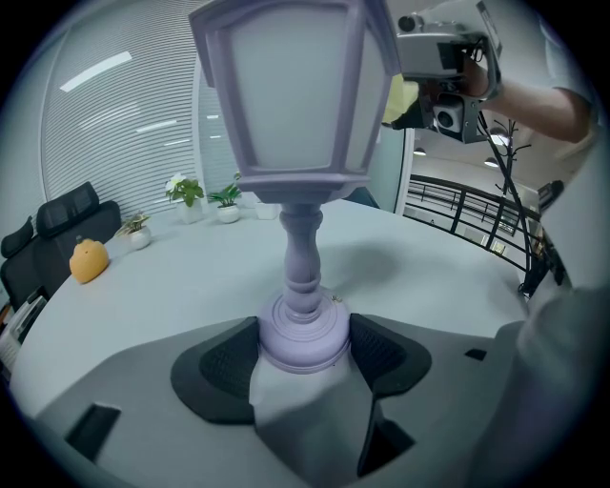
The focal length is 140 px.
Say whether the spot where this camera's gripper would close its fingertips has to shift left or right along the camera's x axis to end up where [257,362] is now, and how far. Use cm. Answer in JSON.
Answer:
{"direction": "left", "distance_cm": 4.2}

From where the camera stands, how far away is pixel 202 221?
382 millimetres

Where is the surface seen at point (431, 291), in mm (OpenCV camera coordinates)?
(152, 57, 137)

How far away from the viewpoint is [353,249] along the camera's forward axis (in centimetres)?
22.9

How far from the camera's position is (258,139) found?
0.132 feet

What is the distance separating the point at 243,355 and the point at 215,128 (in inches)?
36.62

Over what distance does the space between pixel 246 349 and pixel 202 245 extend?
249 millimetres

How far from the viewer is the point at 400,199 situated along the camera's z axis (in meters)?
1.618

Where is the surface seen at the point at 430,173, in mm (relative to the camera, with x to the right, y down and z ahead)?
(2394, -1362, 2076)

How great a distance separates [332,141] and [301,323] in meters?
0.092

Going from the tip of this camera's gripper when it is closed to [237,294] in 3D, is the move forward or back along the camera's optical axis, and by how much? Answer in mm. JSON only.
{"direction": "forward", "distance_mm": 33}

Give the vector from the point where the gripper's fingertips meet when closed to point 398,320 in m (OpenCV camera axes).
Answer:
(0.079, 0.018, 0.001)

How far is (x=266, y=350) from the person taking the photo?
0.291ft

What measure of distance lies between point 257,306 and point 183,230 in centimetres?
36.2

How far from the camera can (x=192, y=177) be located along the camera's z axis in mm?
592

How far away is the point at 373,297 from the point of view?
0.137m

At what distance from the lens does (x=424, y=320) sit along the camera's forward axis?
0.105 metres

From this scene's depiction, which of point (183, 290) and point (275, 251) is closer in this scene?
point (183, 290)

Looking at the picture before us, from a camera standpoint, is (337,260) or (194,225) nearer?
(337,260)

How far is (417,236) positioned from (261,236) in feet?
1.120

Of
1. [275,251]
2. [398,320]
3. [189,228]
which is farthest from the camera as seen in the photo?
[189,228]

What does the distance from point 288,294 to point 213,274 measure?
0.145m

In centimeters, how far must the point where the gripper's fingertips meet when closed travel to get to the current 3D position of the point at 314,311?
3.1

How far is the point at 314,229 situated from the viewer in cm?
6.3

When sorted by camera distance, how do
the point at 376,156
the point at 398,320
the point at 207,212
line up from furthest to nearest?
1. the point at 376,156
2. the point at 207,212
3. the point at 398,320

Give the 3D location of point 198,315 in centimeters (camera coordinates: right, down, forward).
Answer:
(-10.5, 6.9, 11.3)

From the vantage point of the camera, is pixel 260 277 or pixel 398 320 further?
pixel 260 277
